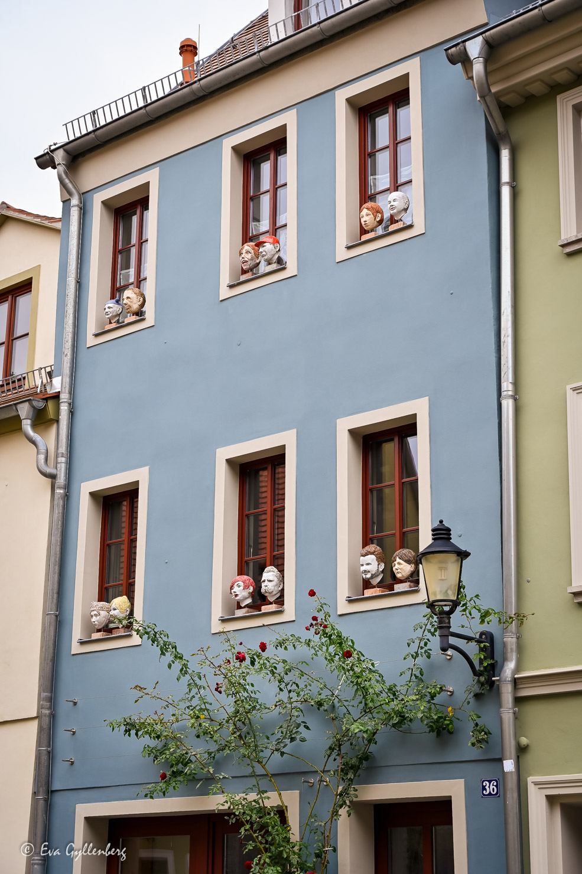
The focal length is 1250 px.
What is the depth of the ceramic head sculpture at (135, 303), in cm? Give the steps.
Edge pixels: (134, 287), (134, 316)
Actual size ≈ 32.4 cm
Size in pixels = 316 - 287 = 29 px
Depth = focal length × actual size / size in pixels = 1250 × 32.4 / 29 = 1396.6 cm
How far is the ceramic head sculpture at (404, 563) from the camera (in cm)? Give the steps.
Edge pixels: (404, 548), (404, 581)
Actual size ≈ 28.4 cm
Size in pixels = 581 - 548 = 33 px
Depth = focal length × actual size / size in pixels = 1250 × 28.4 / 33 = 1075.8 cm
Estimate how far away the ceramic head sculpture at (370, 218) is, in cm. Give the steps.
Edge pixels: (369, 202), (369, 237)
Actual size ≈ 34.1 cm
Size in pixels = 237 - 202 = 35 px
Depth = focal length × actual size / size in pixels = 1250 × 34.1 / 35 = 1217.9 cm
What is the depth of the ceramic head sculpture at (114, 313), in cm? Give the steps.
Edge pixels: (111, 299), (113, 326)
Actual size ≈ 30.7 cm
Size in pixels = √((113 - 111)² + (326 - 299)²) = 27 px
Depth = focal length × actual size / size in pixels = 1250 × 30.7 / 27 = 1421.3 cm
